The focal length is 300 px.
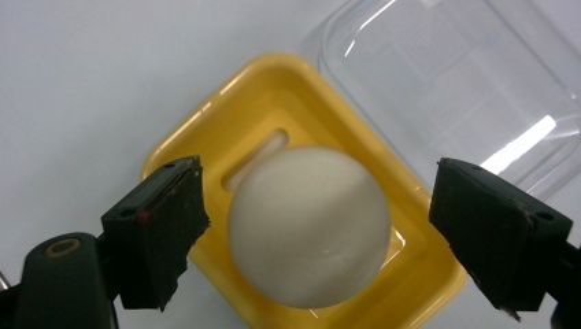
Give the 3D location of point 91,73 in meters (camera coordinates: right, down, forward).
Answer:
(-0.114, -0.052, 0.168)

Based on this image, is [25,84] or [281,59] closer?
[281,59]

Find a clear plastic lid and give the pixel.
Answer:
[452, 82]

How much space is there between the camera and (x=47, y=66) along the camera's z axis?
0.169 meters

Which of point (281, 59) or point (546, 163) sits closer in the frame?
point (281, 59)

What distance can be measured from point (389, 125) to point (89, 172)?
0.552 ft

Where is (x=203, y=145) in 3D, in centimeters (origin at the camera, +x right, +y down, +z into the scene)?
(-4.2, -0.9, 14.4)

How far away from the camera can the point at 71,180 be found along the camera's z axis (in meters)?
0.166

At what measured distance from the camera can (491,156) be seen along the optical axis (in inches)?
6.16

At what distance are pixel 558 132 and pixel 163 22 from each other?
0.730 ft

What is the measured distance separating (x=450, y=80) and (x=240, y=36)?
4.59 inches

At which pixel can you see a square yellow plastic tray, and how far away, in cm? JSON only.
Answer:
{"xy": [206, 137], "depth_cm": 14.0}

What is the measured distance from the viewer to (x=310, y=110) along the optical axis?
143 mm

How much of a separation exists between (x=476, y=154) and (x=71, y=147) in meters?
0.223

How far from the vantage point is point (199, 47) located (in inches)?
6.52

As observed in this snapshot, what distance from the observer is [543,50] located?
0.517ft

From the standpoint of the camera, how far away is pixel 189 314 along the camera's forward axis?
160 mm

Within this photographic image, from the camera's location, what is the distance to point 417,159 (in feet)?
0.518

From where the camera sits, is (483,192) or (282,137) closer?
(483,192)
